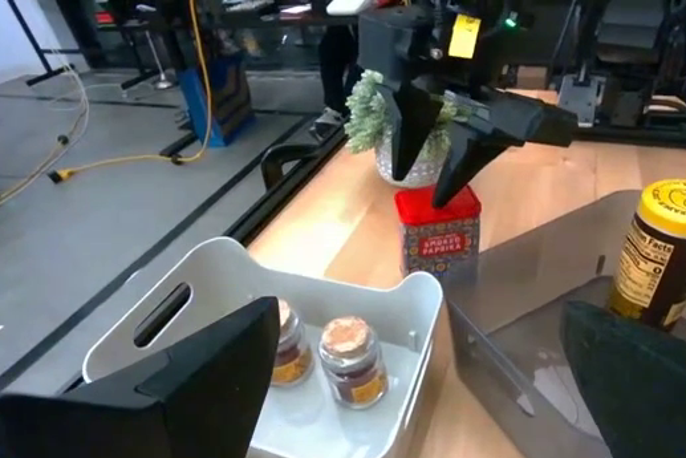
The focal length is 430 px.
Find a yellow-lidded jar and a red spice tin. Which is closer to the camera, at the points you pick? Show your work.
Yellow-lidded jar: at (665, 252), depth ≈ 26.9 cm
Red spice tin: at (439, 232), depth ≈ 34.2 cm
Comparison: 26.9 < 34.2
Answer: yellow-lidded jar
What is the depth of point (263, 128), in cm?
291.5
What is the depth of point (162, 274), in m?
1.806
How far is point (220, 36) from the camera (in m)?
2.585
